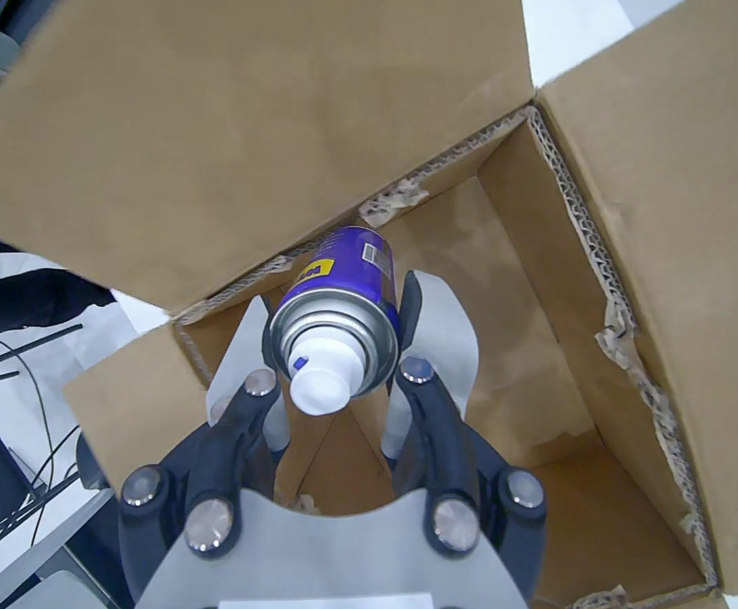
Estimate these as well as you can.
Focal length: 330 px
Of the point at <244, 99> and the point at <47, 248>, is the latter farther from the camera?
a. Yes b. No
a
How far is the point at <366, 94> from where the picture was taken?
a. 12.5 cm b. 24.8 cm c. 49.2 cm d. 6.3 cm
a
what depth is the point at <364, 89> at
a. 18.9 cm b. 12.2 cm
b
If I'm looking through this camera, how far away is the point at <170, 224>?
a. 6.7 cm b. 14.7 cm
b
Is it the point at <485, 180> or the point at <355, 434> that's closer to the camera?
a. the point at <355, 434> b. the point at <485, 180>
b
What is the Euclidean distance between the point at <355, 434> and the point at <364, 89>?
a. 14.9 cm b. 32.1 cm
b
